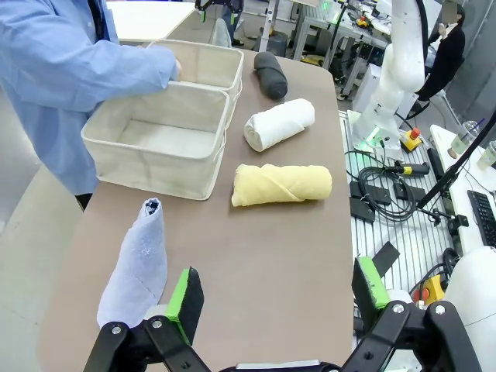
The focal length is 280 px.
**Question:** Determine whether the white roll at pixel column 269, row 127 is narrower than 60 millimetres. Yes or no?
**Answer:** no

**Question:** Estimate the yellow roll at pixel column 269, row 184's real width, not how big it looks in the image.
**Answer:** 73 millimetres

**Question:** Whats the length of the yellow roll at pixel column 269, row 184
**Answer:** 214 millimetres

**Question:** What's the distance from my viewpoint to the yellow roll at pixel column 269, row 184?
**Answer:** 573 millimetres

